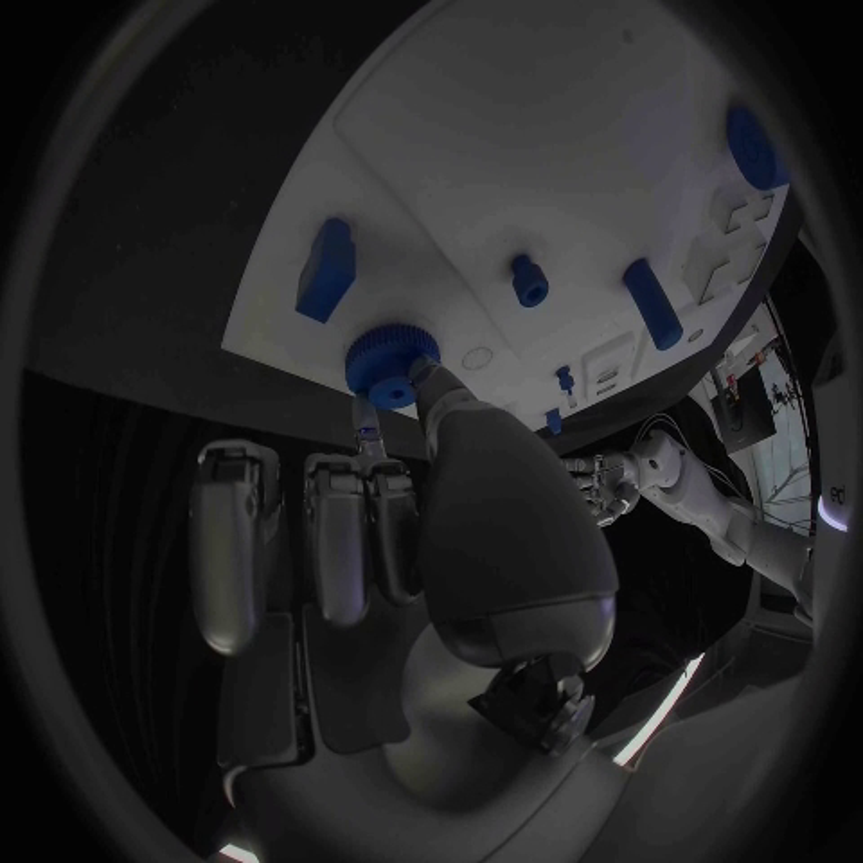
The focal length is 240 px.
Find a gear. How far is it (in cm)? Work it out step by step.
Position in the image: (380, 358)
Opposite edges: (368, 398), (411, 326)
Size in the image = sqrt((411 - 368)**2 + (398 - 326)**2) = 84 px
Actual size ~ 4.4 cm
Distance from the camera = focal length * actual size / size in the image = 240 * 4.4 / 84 = 12.6 cm
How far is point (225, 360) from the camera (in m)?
0.118
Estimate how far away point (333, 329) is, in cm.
12.0
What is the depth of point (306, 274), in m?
0.074
